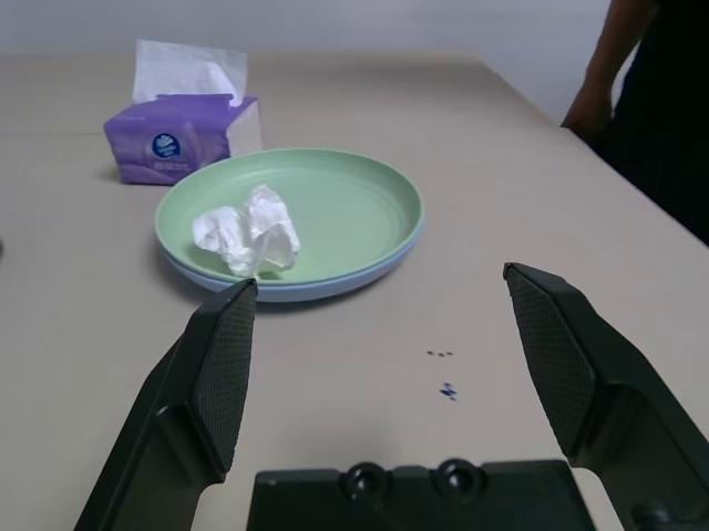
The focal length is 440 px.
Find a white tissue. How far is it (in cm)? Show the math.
Pixel: (255, 238)
Opposite edges: (219, 255), (291, 219)
Size in the image = sqrt((291 - 219)^2 + (255 - 219)^2) = 80 px
Physical size: about 5.3 cm
Distance from the camera = focal length * physical size / size in the image = 440 * 5.3 / 80 = 29.1 cm
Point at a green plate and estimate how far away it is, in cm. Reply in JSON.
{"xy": [356, 210], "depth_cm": 36.9}
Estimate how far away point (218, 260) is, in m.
0.303
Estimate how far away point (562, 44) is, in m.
0.972
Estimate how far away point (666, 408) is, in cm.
7.1
